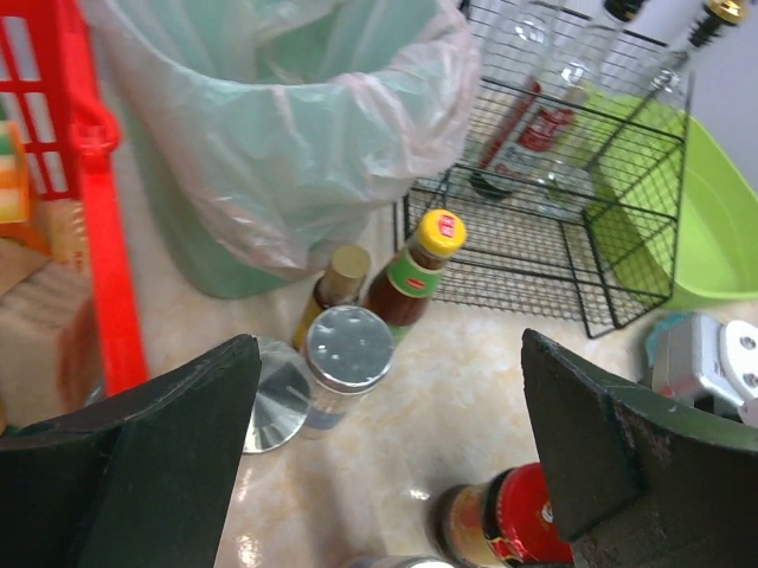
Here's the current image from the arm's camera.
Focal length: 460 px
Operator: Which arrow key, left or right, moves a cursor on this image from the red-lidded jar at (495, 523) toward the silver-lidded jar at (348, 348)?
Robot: left
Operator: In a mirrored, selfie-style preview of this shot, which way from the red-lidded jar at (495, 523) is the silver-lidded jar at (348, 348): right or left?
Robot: right
